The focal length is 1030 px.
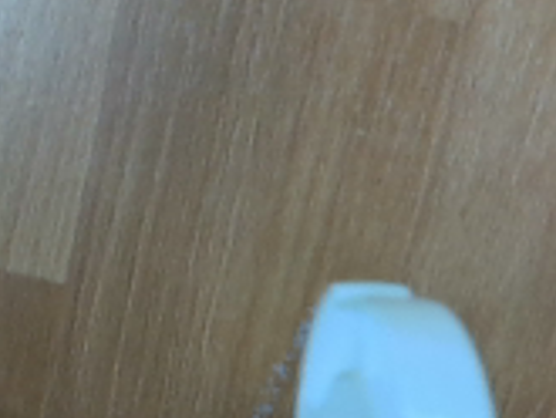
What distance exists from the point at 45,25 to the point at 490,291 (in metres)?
0.09

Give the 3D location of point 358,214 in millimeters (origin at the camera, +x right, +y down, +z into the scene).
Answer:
(14, 1, 173)

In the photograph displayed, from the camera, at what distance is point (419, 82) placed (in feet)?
0.55

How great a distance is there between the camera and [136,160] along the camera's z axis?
17.5 cm

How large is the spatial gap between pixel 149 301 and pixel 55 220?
0.02 metres

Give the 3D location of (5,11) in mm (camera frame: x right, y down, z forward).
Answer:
(-44, -32, 173)

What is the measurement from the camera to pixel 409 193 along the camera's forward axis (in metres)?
0.17

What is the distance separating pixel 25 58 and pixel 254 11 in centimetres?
3.8

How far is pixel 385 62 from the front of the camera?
169 mm

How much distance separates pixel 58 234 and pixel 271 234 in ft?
0.12

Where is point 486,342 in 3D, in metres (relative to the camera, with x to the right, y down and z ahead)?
(0.036, 0.023, 0.175)

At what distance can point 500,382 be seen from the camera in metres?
0.18

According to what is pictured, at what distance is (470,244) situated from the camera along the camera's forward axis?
0.17m

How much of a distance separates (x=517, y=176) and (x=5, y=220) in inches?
3.41

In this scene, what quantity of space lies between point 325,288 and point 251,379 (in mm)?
21

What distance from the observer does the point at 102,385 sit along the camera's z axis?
0.598ft

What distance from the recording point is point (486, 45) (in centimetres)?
16.7

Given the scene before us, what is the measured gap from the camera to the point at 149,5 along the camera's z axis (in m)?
0.17
